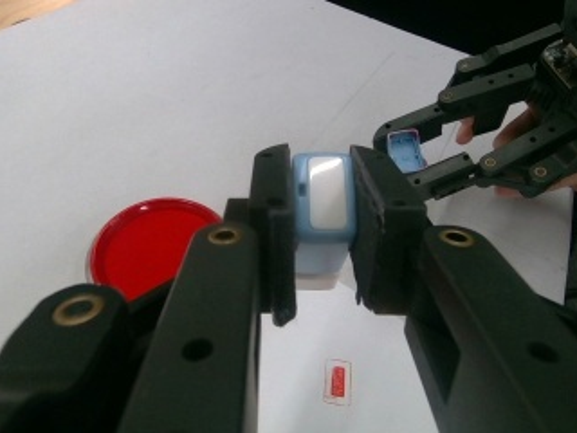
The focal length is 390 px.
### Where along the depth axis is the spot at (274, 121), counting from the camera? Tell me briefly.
0.320 m from the camera.

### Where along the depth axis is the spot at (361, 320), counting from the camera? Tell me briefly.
0.221 m from the camera.

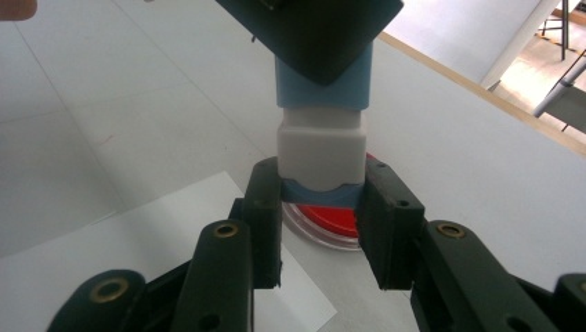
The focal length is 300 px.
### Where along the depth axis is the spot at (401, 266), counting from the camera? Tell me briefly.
0.075 m from the camera.

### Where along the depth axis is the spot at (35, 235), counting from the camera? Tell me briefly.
0.140 m from the camera.

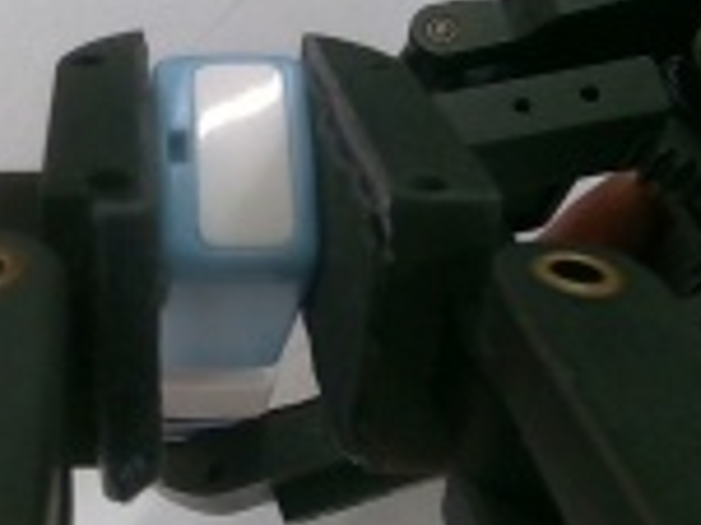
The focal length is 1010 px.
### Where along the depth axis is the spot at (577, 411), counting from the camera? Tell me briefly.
0.068 m from the camera.

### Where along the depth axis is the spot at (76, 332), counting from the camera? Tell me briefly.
0.084 m from the camera.

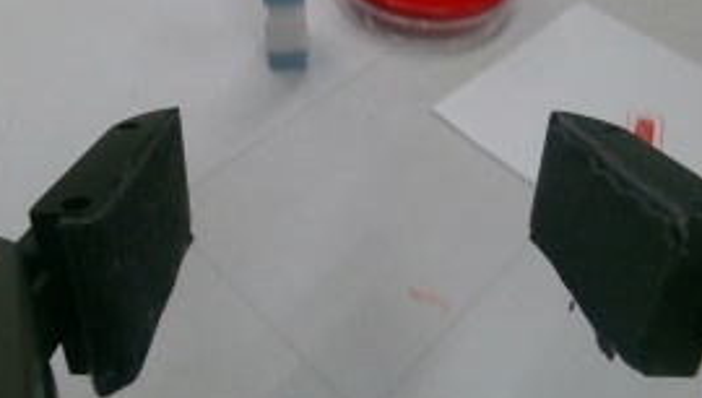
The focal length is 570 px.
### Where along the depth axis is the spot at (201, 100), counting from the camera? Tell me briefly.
0.211 m from the camera.

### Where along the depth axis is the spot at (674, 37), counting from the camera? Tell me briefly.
0.251 m from the camera.

